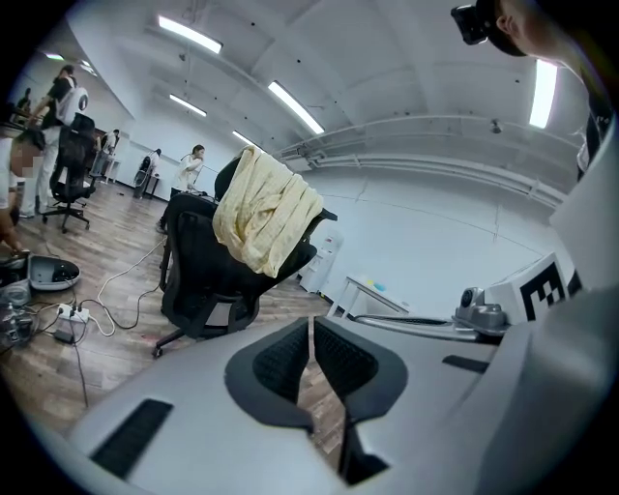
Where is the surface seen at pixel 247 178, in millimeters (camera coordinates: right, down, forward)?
(-86, -95, 185)

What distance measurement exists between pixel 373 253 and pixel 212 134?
5850 mm

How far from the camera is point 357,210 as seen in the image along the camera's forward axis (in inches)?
110.79

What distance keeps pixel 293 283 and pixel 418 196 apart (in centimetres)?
279.2

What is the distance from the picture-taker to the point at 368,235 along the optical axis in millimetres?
2530

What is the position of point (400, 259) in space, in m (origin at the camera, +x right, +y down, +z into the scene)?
(1.446, 0.211, 2.051)

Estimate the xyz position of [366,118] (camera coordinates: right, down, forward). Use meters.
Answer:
(1.152, -2.553, 2.243)

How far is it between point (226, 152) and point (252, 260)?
583.0cm

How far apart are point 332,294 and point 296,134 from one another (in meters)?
4.198

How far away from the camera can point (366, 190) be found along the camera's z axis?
2789mm

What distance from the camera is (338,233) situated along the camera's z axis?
2857mm

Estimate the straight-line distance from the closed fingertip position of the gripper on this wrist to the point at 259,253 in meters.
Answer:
0.118

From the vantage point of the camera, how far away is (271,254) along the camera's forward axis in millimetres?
197

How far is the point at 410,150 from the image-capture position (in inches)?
85.90

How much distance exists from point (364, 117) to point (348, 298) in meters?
3.516

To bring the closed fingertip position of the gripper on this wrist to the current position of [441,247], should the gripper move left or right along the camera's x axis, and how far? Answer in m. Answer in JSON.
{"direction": "right", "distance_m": 1.921}

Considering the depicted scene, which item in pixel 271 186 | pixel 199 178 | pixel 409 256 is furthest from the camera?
pixel 199 178

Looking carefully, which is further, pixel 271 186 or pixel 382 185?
pixel 382 185

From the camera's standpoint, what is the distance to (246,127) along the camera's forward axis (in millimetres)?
3632

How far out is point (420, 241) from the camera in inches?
75.25

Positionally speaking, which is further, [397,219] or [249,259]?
[397,219]

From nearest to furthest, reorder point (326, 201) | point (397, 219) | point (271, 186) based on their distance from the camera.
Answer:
point (271, 186) → point (397, 219) → point (326, 201)

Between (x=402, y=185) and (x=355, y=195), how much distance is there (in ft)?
3.197

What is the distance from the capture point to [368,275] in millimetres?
2340

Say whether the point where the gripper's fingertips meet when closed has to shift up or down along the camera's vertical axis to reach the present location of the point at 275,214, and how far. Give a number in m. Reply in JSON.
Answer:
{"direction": "up", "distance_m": 0.099}

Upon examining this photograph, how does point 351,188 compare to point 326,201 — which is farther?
point 326,201

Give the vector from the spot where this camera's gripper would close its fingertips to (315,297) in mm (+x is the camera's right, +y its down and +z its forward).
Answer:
(134, 922, 2568)
